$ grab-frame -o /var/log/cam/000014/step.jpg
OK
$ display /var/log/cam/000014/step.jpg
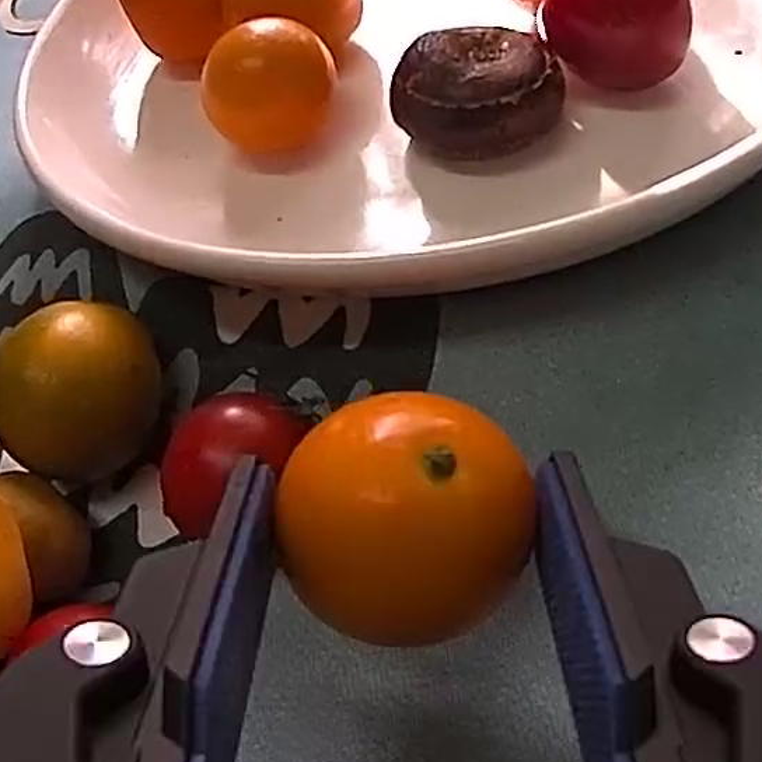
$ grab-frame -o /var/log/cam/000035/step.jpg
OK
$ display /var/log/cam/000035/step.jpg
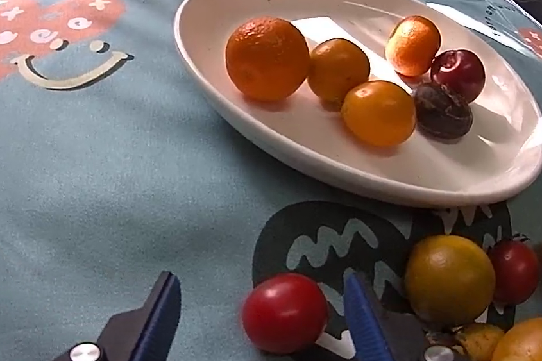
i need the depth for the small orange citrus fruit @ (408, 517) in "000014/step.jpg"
105 millimeters.
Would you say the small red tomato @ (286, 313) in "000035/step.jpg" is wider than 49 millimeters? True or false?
False.
